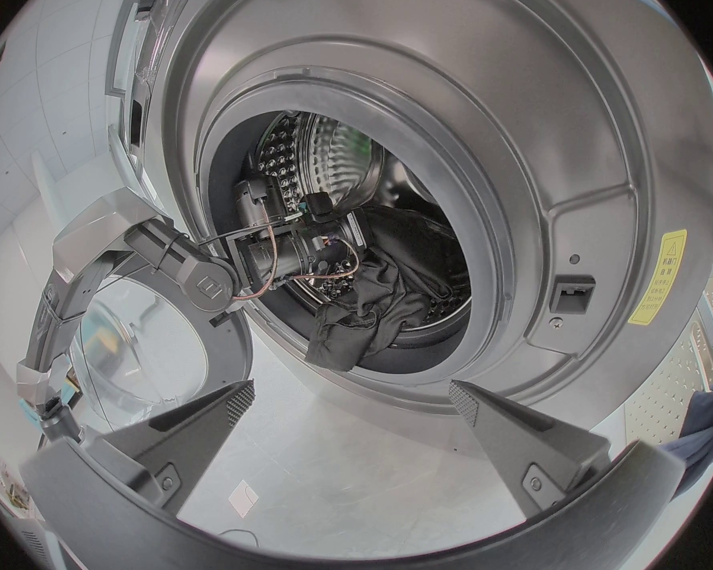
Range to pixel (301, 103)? 7.8 cm.
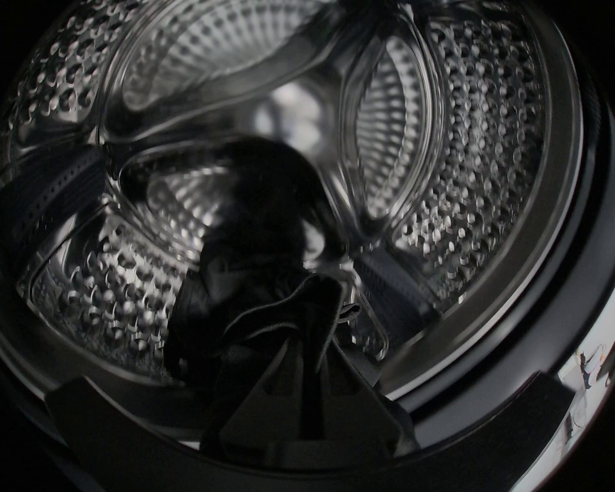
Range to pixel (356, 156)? 19.7 cm.
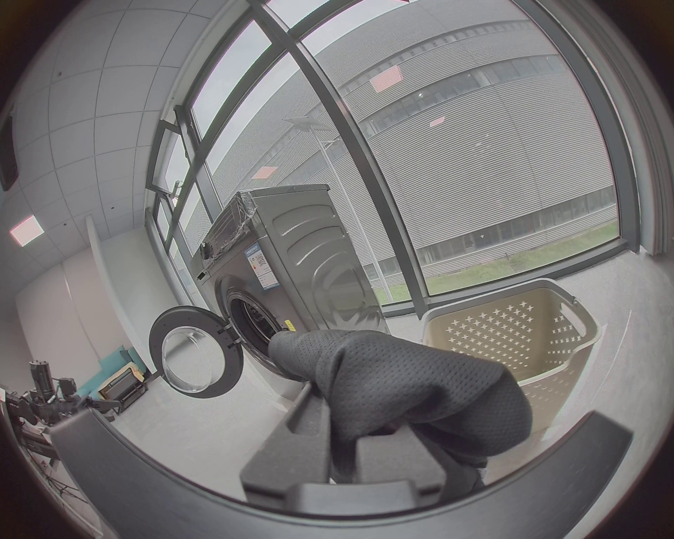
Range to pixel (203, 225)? 191.6 cm.
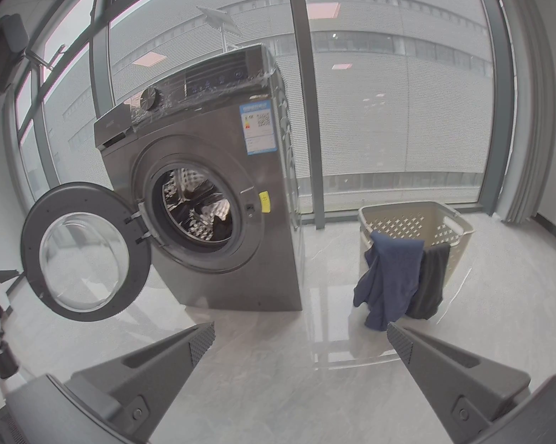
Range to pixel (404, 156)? 104.4 cm.
